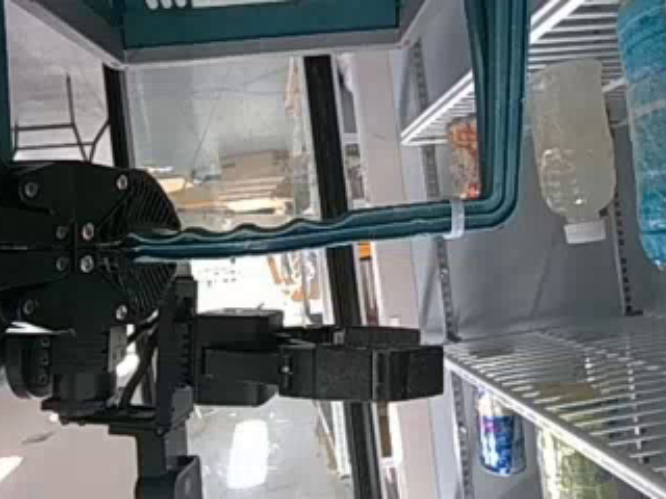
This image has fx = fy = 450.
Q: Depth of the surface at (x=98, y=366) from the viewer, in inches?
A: 11.8 in
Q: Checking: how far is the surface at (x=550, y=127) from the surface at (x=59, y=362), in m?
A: 0.417 m
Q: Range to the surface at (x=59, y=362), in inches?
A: 11.7 in
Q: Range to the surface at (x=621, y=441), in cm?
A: 29.3 cm
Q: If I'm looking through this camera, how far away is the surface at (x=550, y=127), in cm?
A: 38.2 cm
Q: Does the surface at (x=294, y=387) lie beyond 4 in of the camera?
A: Yes
